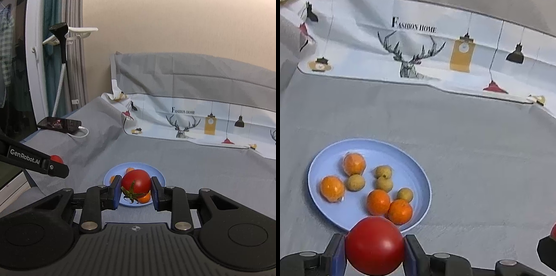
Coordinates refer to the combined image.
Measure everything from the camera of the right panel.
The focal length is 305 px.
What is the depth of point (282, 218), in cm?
42.2
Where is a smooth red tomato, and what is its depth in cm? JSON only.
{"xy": [375, 246], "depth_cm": 13.0}
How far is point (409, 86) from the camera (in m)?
0.73
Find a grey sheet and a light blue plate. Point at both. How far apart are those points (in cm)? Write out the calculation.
Grey sheet: pixel (507, 173), depth ≈ 59.1 cm
Light blue plate: pixel (319, 177), depth ≈ 47.8 cm
Offset across the image ≈ 36.3 cm
Depth offset = 59.1 − 47.8 = 11.3 cm
Distance = √(offset across the image² + depth offset²) = √(36.3² + 11.3²) = 38.0 cm
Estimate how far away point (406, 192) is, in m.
0.48
